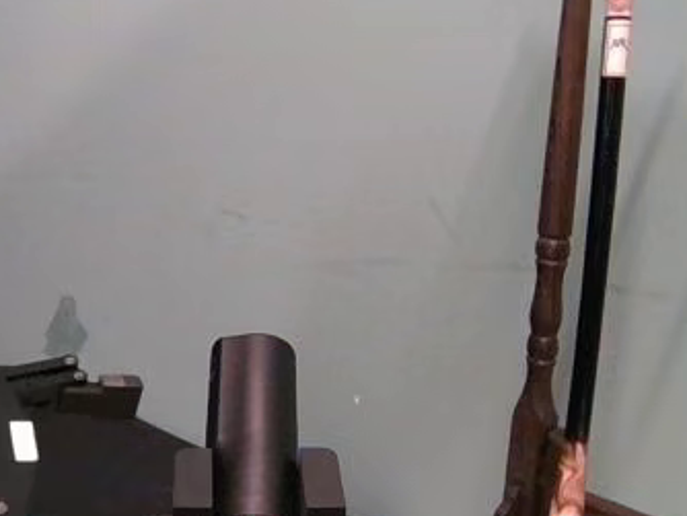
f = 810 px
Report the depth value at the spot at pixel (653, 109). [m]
Roughly 0.413 metres.
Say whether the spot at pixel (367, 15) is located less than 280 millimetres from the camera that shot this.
No
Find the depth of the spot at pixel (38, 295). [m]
Looks like 0.774 metres.
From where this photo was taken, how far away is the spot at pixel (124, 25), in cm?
Looks like 64.9 centimetres.
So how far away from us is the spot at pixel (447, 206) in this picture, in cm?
Around 48.8 centimetres.
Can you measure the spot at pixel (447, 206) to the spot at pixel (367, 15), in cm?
Roughly 13.1 centimetres in a straight line.
